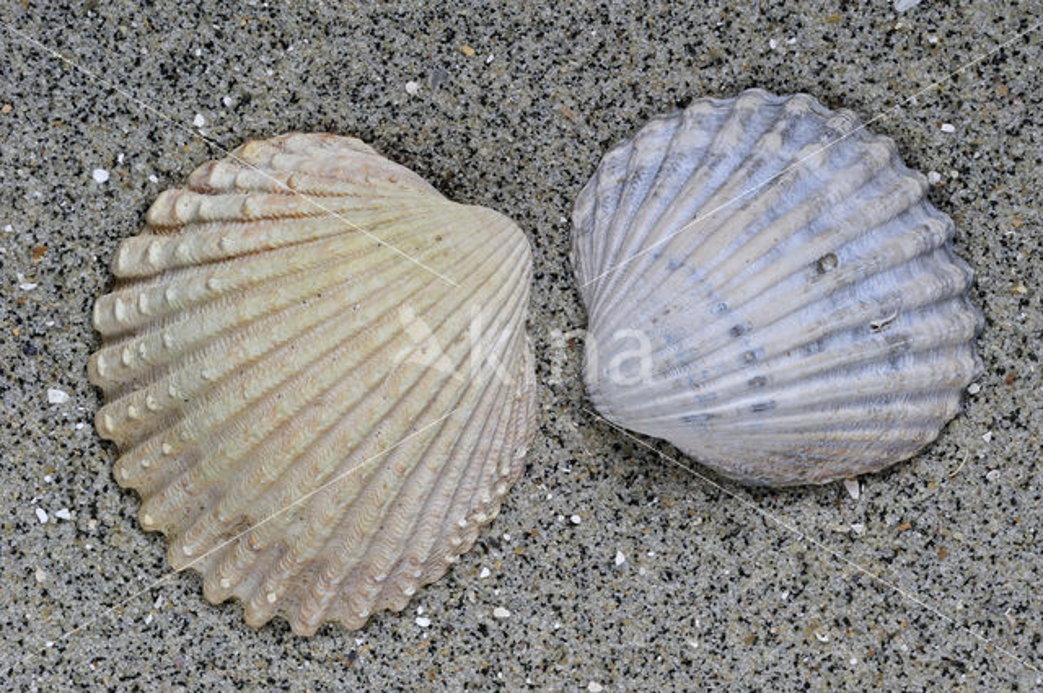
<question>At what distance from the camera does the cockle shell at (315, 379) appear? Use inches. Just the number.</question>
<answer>7.9</answer>
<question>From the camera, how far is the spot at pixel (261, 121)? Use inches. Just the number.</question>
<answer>8.5</answer>
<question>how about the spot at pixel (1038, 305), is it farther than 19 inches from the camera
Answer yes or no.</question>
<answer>No</answer>
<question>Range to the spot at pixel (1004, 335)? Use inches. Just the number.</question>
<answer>8.5</answer>
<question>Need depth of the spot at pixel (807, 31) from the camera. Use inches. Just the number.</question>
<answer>8.5</answer>
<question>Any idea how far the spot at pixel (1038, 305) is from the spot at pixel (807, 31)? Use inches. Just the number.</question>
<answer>1.7</answer>
